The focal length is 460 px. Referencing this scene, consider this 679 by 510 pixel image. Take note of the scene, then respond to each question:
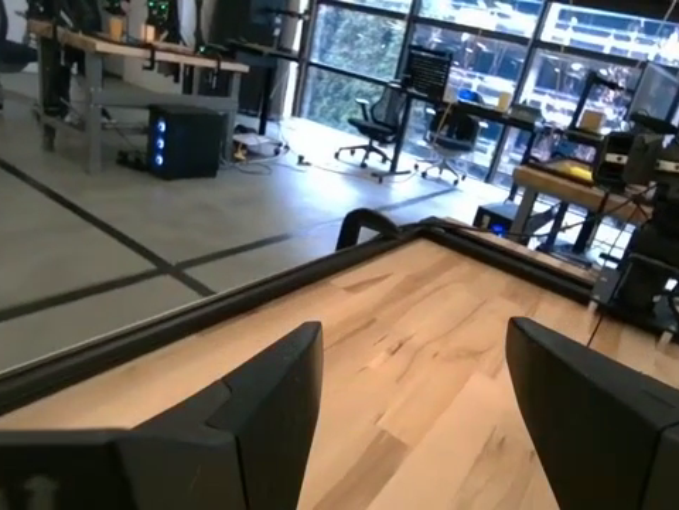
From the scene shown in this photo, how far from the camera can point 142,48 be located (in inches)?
111.96

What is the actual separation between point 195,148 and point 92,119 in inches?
24.99

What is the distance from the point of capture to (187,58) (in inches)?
121.70

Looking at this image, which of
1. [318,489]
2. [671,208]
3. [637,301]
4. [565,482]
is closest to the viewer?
[565,482]

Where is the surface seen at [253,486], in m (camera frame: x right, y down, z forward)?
(-0.012, 0.032, 0.064)

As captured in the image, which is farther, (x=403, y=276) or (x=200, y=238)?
(x=200, y=238)

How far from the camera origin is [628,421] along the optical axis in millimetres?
60

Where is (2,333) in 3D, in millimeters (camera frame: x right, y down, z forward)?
(-1062, 249, 1507)

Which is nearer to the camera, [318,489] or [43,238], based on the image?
[318,489]

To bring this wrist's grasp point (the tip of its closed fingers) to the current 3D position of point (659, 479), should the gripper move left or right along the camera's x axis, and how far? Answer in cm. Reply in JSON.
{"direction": "right", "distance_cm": 2.3}

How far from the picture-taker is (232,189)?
3.290m

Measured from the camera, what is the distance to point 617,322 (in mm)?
671

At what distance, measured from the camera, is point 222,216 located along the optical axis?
2.814m

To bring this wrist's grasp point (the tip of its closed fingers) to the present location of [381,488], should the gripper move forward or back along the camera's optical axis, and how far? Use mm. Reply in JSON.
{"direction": "forward", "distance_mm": 214}

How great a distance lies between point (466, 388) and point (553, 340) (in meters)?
0.387

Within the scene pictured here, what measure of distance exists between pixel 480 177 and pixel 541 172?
10.288 feet

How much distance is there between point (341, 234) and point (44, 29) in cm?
299.0

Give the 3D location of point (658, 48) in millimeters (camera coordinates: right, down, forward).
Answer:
(2908, -1879, 3965)

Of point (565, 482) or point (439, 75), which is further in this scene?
point (439, 75)

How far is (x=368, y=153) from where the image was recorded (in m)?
5.076

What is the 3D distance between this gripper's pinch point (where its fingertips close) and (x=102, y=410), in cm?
31.1

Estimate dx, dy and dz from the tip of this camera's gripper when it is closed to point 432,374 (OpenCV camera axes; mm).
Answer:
(77, 101, 351)

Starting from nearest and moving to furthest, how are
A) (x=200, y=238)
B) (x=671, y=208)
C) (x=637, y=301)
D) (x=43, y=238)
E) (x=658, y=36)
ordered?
(x=671, y=208) → (x=637, y=301) → (x=43, y=238) → (x=200, y=238) → (x=658, y=36)

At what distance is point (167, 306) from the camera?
183.3cm

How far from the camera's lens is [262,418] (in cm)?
6.6

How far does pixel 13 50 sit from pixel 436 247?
3.848m

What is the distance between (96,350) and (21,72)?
4212 mm
